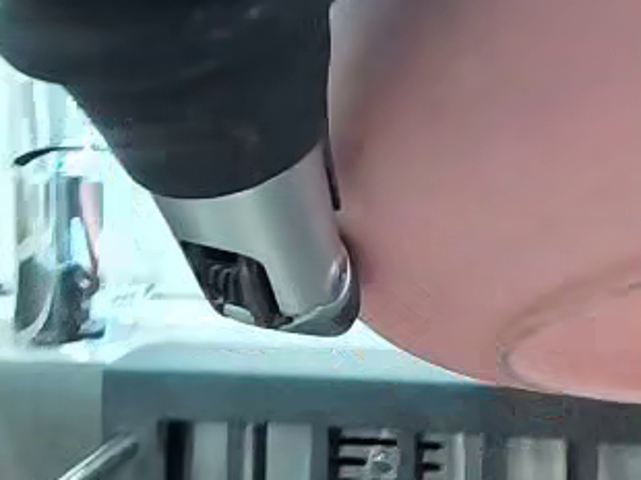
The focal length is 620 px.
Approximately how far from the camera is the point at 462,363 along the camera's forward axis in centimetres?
10.8

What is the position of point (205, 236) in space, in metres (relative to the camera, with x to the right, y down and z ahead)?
(-0.014, 0.000, 0.077)

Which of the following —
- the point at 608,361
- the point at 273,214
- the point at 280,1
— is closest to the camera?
the point at 280,1

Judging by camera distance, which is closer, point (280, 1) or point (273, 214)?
point (280, 1)

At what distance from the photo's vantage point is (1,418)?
1.275 feet

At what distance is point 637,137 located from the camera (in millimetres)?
62

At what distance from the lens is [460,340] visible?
10.1cm

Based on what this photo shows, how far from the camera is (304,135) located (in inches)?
2.67

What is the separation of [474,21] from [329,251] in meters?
0.04

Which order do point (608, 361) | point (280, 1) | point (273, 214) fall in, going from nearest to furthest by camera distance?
1. point (280, 1)
2. point (273, 214)
3. point (608, 361)

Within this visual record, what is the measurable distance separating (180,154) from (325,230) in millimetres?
23

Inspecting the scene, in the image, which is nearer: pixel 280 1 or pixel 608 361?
pixel 280 1

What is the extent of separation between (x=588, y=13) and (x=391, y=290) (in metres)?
0.05

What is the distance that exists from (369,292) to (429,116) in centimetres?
3.7

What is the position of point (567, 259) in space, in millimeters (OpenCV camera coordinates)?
(30, 2, 75)

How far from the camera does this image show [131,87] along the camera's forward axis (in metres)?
0.06

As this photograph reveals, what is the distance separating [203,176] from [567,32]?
4.1 centimetres

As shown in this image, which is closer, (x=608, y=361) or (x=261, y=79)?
(x=261, y=79)

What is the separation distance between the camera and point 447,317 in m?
0.10

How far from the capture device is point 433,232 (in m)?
0.08

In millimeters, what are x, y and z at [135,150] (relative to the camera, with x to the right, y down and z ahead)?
(-20, -10, 67)

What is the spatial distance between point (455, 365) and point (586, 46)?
64 mm

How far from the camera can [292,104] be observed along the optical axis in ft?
0.21
